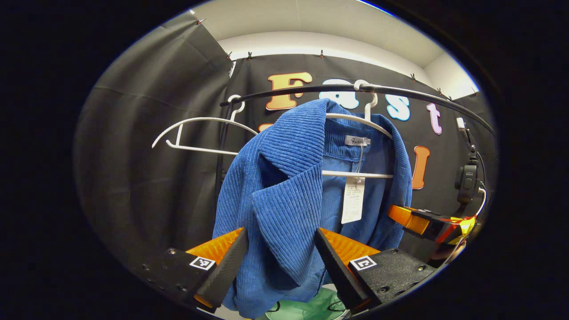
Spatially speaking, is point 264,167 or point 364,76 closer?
point 264,167

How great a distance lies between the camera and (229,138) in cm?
83.4

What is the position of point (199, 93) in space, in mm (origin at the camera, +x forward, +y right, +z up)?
(626, -484, 444)

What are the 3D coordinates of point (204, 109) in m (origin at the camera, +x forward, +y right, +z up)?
(0.694, -0.466, 0.347)

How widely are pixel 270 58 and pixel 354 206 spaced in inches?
44.05

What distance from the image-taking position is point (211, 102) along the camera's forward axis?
734mm

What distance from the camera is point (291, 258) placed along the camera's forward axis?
4.20 inches

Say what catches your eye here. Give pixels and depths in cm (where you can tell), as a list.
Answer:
- white hanger (367, 113)
- dark curved rail (400, 92)
- white paper tag (354, 200): 21.4 cm

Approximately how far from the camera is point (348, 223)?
0.728ft

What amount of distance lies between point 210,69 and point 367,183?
40.91 inches

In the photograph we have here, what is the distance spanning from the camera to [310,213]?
0.413 ft

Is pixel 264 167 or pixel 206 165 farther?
pixel 206 165

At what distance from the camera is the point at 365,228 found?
21.2cm

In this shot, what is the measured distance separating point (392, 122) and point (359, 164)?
0.698 metres

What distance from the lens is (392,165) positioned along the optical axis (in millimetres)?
210

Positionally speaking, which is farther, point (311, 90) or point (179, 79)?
point (179, 79)

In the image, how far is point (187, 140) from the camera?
616 millimetres

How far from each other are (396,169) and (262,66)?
1.036m
